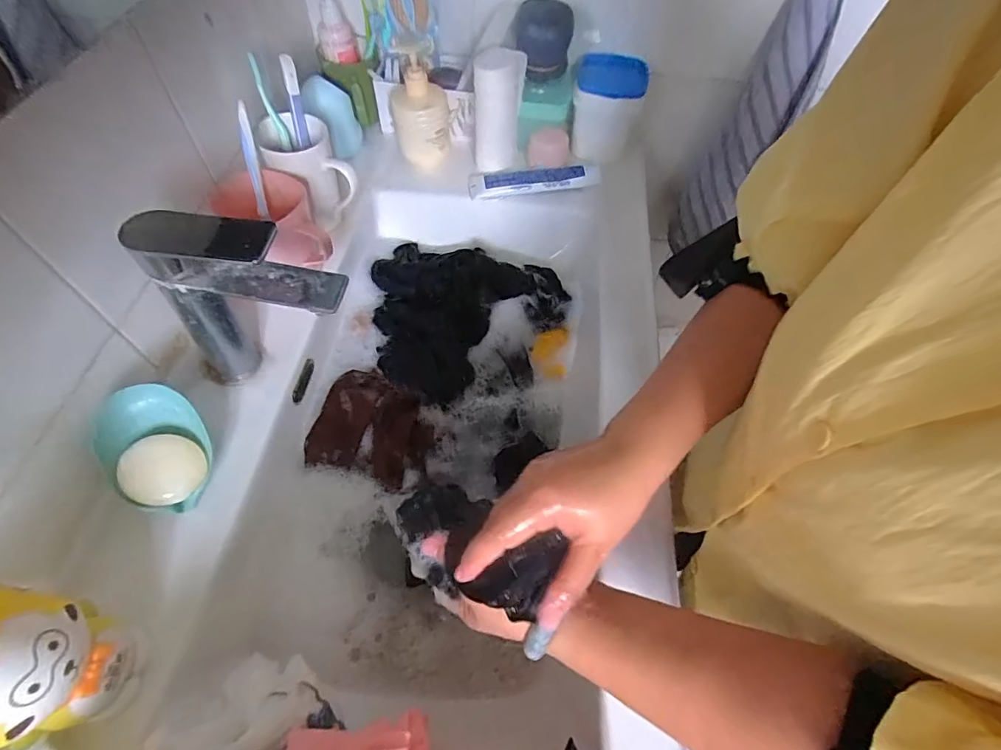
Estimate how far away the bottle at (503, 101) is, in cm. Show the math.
Edge pixels: (499, 46), (499, 171)
Actual size ≈ 16.9 cm
Apparent size = 171 - 46 = 125 px
Focal length ≈ 480 px
Depth = focal length × actual size / apparent size = 480 × 16.9 / 125 = 64.9 cm
